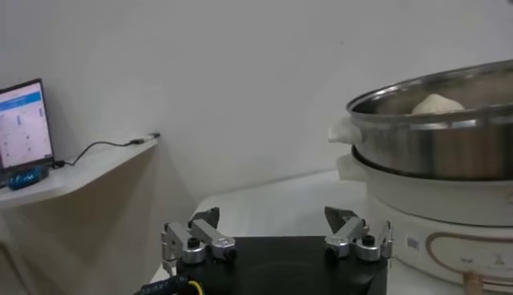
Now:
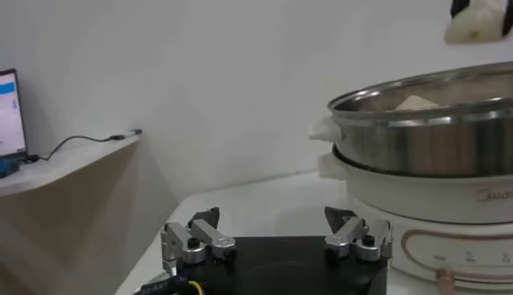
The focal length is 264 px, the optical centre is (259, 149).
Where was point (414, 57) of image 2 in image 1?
[433, 52]
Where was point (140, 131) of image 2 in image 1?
[158, 135]
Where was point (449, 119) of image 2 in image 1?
[474, 122]
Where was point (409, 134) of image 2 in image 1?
[432, 137]
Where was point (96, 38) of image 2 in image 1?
[115, 45]
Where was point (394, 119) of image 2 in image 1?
[416, 122]
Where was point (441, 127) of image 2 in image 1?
[466, 130]
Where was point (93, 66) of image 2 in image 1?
[112, 73]
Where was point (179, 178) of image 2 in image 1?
[197, 180]
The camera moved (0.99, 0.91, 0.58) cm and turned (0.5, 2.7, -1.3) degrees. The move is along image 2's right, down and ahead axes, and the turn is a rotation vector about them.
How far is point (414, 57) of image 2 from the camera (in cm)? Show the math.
In image 1: (433, 52)
Lens distortion: small
With the camera's turn undone = (433, 52) rotated by (-0.5, -2.7, 1.3) degrees = (417, 61)
Disparity in y = 61 - 57 = 4 px, too small to triangulate
Estimated depth: about 64.6 cm
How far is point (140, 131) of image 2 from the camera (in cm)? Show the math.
In image 1: (158, 135)
Lens distortion: small
With the camera's turn undone = (158, 135) rotated by (-0.5, -2.7, 1.3) degrees = (144, 135)
Disparity in x = 144 - 140 = 4 px, too small to triangulate
Estimated depth: about 72.3 cm
